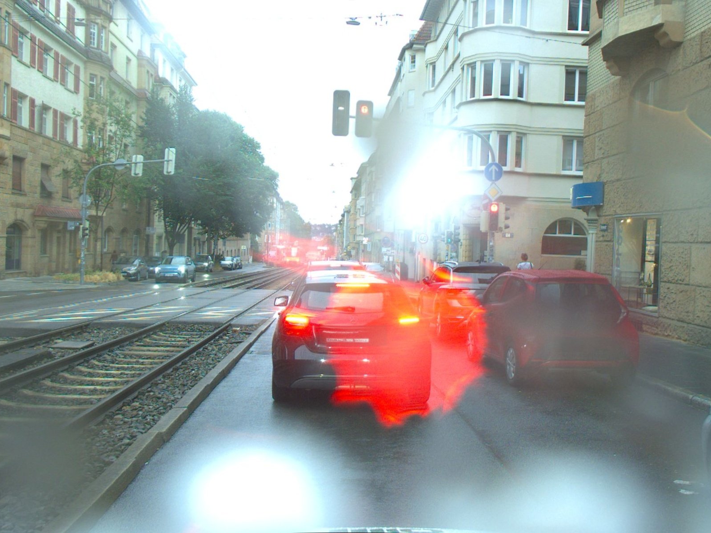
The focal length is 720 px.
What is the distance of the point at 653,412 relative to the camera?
7.61 meters

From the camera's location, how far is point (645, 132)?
16.9 m

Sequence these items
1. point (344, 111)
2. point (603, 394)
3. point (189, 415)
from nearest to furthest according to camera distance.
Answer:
point (189, 415), point (603, 394), point (344, 111)

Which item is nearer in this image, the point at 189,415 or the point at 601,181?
the point at 189,415

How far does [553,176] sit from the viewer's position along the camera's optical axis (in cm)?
3454

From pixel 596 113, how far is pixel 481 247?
20.6 m

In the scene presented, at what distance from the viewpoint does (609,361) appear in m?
9.02

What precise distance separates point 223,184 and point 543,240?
26.9 metres

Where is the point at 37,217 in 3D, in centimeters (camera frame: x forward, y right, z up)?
(3934, -1754, 258)

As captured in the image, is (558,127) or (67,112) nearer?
(558,127)

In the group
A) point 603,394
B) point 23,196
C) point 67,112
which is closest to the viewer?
point 603,394

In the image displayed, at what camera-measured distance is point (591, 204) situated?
1828 centimetres

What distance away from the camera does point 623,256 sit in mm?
17315

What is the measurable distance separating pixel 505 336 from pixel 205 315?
34.1ft

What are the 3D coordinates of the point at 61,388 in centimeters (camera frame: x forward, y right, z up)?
(915, -377, -149)

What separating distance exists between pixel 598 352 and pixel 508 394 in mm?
1342

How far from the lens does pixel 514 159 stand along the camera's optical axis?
34049 mm

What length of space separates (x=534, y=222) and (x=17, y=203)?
26.2 metres

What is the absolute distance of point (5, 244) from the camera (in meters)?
35.7

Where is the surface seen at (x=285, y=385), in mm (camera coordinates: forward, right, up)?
(7509, -739, -1191)

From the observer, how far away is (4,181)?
35.4 metres

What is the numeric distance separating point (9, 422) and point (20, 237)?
34.8 meters

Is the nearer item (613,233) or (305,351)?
(305,351)
